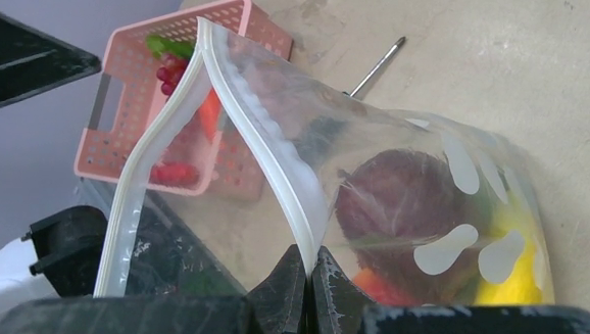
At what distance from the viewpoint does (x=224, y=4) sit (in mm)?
470

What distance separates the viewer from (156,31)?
583 millimetres

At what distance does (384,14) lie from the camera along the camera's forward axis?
17.01 inches

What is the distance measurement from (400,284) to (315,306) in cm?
8.5

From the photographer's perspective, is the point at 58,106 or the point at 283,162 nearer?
the point at 283,162

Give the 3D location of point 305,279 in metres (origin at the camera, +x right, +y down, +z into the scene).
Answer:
(0.003, 0.027, 0.109)

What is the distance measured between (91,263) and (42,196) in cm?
34.8

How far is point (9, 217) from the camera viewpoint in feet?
2.320

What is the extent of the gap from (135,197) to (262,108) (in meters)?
0.075

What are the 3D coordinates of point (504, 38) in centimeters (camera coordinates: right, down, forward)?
(17.1, -10.5, 34.7)

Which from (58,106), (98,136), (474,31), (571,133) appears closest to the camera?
(571,133)

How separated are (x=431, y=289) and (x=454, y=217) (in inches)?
1.50

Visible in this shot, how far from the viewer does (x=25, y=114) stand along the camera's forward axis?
655 mm

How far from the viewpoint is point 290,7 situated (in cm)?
52.7

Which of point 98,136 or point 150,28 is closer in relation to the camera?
point 150,28

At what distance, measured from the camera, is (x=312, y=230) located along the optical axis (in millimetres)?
120

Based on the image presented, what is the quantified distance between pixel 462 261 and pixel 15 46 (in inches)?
12.34

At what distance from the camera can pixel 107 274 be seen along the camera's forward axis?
184 mm

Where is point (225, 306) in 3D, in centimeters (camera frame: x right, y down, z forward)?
(-0.5, 1.1, 3.5)

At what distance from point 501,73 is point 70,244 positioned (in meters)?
0.424

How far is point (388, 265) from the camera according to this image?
16.4cm

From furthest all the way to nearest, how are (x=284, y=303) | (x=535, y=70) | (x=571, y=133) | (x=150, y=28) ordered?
(x=150, y=28), (x=535, y=70), (x=571, y=133), (x=284, y=303)

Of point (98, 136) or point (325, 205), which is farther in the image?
point (98, 136)
